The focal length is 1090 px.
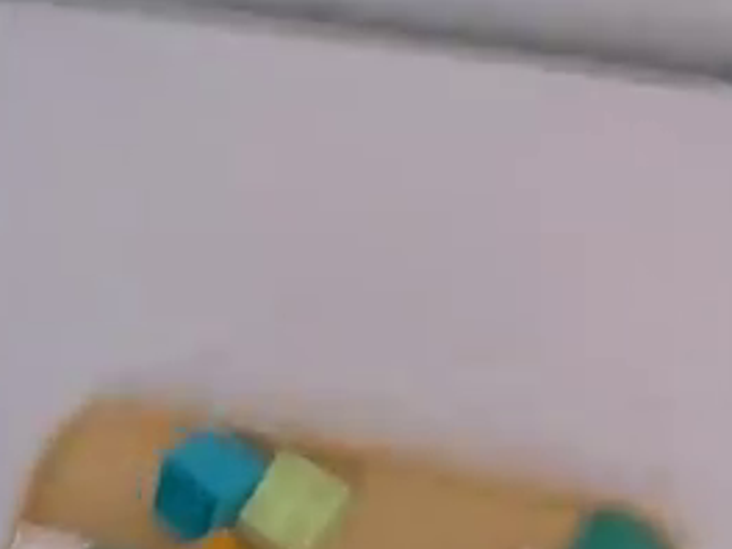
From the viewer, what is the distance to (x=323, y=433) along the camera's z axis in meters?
0.449

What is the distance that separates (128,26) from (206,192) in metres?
0.107

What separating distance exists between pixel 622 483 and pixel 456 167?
0.529 ft

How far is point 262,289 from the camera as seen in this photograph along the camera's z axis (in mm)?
485

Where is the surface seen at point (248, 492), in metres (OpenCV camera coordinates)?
(-0.044, 0.083, 0.422)

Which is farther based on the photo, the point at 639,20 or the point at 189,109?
the point at 189,109

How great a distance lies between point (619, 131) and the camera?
0.475 meters

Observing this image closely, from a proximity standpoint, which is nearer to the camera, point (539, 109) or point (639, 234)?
point (639, 234)

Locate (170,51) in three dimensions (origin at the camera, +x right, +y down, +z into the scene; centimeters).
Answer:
(-9.0, -10.5, 55.3)

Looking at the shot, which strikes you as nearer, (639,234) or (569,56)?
(639,234)

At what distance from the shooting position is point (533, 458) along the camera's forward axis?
42.2 cm

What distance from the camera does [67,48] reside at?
1.862 feet

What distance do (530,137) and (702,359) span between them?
0.423 feet

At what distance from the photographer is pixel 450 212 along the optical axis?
0.479 metres

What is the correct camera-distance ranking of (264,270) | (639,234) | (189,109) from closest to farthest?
(639,234)
(264,270)
(189,109)

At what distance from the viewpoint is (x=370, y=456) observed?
43.2cm

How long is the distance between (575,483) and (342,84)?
0.220 metres

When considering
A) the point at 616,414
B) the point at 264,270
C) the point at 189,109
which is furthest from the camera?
the point at 189,109

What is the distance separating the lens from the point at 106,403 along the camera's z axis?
1.566 ft

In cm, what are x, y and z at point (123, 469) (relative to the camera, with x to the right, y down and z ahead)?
(-9.8, 8.1, 46.2)

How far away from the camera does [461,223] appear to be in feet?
1.557

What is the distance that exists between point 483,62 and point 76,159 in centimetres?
19.4

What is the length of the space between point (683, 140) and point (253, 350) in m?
0.206
